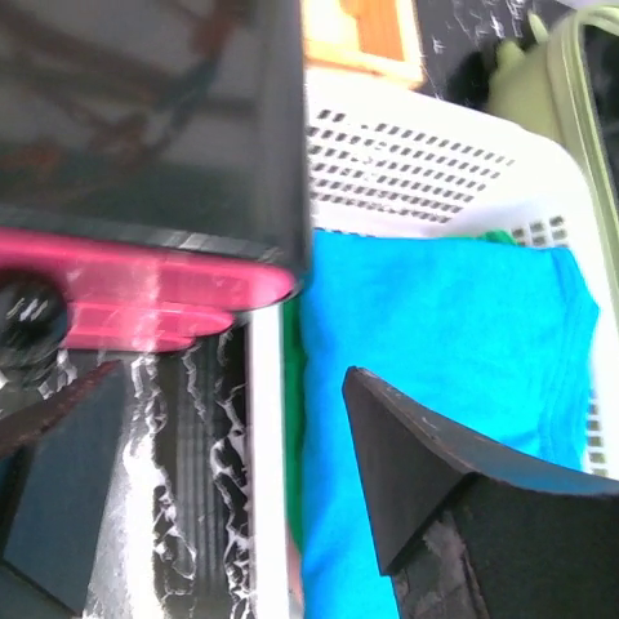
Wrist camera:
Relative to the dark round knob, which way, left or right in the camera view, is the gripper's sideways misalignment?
right
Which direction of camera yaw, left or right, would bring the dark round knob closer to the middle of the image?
left
